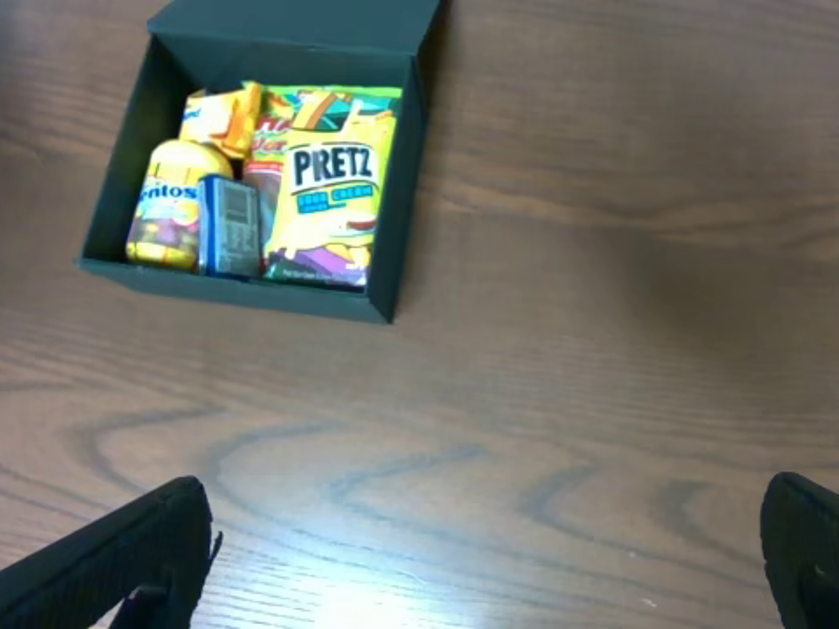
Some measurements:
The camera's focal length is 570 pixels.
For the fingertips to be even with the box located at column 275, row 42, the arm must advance 37 centimetres.
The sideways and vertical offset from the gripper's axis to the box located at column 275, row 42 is 15 centimetres to the left and 8 centimetres up.
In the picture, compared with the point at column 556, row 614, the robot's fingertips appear higher.
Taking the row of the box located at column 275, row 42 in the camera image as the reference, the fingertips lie below it.
